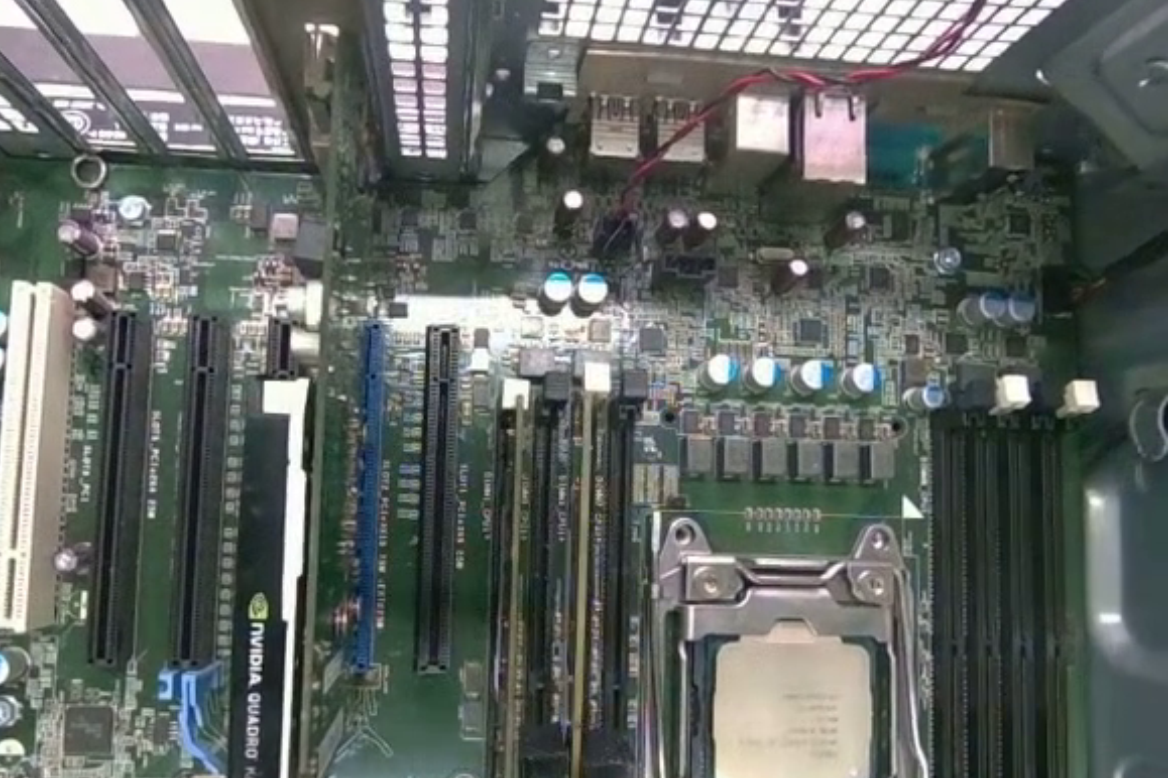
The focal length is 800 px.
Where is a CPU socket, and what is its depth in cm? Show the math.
Position in the image: (779, 712)
Edges: (649, 676), (917, 690)
Apparent size = sqrt((917 - 649)^2 + (690 - 676)^2) = 268 px
True size ≈ 7.5 cm
Distance = focal length * true size / apparent size = 800 * 7.5 / 268 = 22.4 cm
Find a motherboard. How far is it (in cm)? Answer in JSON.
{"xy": [416, 504], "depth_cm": 21.4}
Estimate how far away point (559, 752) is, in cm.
14.7
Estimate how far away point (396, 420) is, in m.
0.22
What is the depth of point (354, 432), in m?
0.18
